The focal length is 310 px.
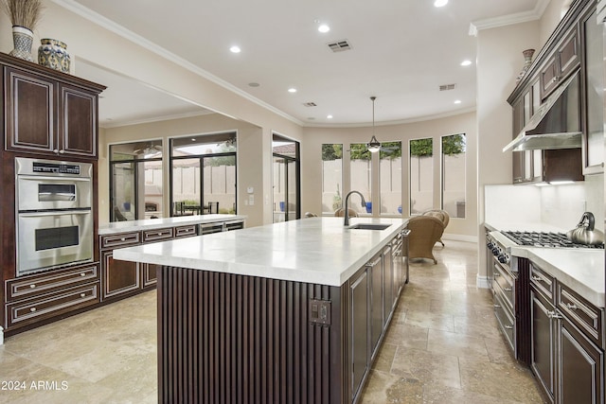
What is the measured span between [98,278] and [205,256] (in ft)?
8.63

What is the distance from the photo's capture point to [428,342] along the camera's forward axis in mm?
2691

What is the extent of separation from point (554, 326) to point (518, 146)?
167 centimetres

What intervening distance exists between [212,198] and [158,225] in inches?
135

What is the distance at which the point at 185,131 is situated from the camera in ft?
24.8

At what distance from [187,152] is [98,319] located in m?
5.07

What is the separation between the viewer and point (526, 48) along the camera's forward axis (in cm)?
384

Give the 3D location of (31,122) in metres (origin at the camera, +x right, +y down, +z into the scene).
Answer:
(-2.47, -0.73, 2.86)

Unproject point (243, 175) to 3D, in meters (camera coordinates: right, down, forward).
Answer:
(-1.36, -0.61, 7.18)

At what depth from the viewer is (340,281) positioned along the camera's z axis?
1.31 meters

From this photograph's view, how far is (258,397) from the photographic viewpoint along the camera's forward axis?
5.11ft

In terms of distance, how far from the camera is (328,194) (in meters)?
9.75

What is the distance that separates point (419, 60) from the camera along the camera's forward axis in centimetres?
491

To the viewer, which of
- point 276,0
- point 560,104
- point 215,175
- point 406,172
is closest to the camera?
point 560,104

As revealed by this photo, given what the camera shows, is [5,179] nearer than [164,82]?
Yes

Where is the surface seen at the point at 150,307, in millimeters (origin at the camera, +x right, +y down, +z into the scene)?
(-1767, 1214, 3617)

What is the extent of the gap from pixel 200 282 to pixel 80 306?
2.53m

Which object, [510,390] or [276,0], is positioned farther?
[276,0]

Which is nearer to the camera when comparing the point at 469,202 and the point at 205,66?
the point at 205,66

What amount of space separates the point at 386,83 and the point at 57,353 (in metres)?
6.02

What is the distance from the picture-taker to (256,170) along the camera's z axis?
7.05m

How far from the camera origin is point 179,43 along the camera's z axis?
4.34 m

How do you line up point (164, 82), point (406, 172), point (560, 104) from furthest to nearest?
point (406, 172) → point (164, 82) → point (560, 104)
